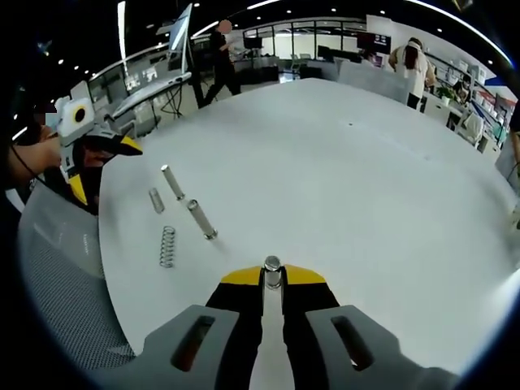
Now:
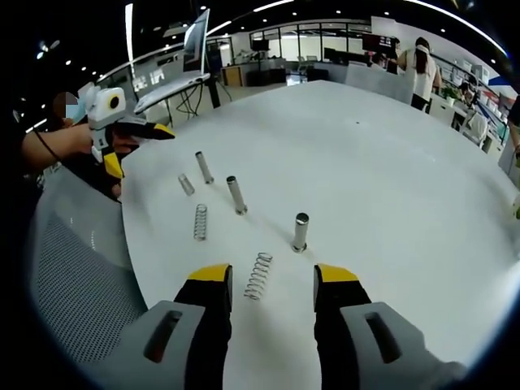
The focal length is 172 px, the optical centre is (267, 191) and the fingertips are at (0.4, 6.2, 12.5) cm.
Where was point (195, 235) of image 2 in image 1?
[161, 262]
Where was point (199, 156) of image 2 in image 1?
[167, 172]
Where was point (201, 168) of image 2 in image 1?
[170, 184]
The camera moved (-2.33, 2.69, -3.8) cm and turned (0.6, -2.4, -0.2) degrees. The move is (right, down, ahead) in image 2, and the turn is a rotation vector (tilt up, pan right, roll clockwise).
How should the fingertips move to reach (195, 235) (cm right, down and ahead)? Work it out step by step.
In image 1: (161, 262)
Lens distortion: too large to triangulate
Depth by eye ≈ 20.4 cm
Right of the camera ≈ -9.3 cm
Down from the camera ≈ 5.6 cm
Offset = (right, down, depth) − fingertips = (-9.3, 5.6, 20.4) − (0.4, 6.2, 12.5) = (-9.7, -0.6, 7.9) cm
Would closing now pinch that exact spot? no
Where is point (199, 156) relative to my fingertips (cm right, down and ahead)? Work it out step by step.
In image 1: (167, 172)
Lens distortion: too large to triangulate
Depth by eye ≈ 24.6 cm
Right of the camera ≈ -10.4 cm
Down from the camera ≈ -5.4 cm
Offset = (right, down, depth) − fingertips = (-10.4, -5.4, 24.6) − (0.4, 6.2, 12.5) = (-10.8, -11.6, 12.1) cm
Would closing now pinch that exact spot? no
